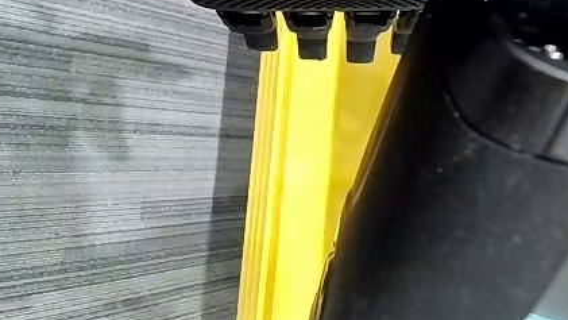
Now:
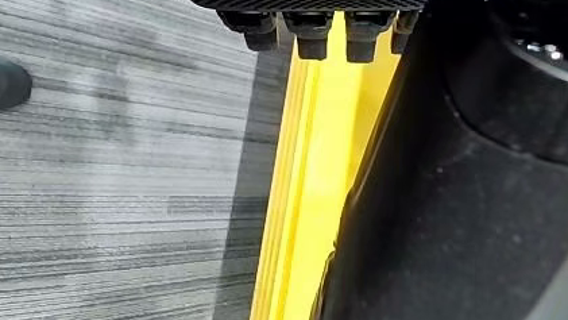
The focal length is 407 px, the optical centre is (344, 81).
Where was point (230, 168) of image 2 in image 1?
[206, 167]
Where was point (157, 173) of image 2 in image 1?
[126, 178]
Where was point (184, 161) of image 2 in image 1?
[155, 163]
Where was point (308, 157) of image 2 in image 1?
[287, 149]
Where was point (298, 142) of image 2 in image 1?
[275, 134]
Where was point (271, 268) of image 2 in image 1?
[256, 269]
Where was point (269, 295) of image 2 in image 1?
[255, 298]
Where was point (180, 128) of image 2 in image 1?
[148, 129]
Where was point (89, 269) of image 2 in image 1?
[58, 286]
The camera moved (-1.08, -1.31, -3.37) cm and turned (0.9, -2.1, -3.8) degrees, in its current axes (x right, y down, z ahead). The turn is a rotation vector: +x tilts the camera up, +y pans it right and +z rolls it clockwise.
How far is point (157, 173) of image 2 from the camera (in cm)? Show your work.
Match in image 1: (126, 178)
Lens distortion: small
With the camera's turn undone = (126, 178) rotated by (-0.9, 2.1, 3.8) degrees = (138, 169)
Parallax in x = 138 − 157 = -19 px
Pixels from centre = 138 − 344 = -206 px
Depth = (focal length × move right − pixels from centre × move ahead) ÷ parallax = (407 × (-1.08) − (-206) × (-3.37)) ÷ (-19) = (-439.56 − 694.22) ÷ (-19) = -1133.78 ÷ (-19) = 59.7 cm
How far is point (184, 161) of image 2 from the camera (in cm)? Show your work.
Match in image 1: (155, 163)
Lens distortion: small
With the camera's turn undone = (155, 163) rotated by (-0.9, 2.1, 3.8) degrees = (167, 156)
Parallax in x = 167 − 184 = -17 px
Pixels from centre = 167 − 344 = -177 px
Depth = (focal length × move right − pixels from centre × move ahead) ÷ parallax = (407 × (-1.08) − (-177) × (-3.37)) ÷ (-17) = (-439.56 − 596.49) ÷ (-17) = -1036.05 ÷ (-17) = 60.9 cm
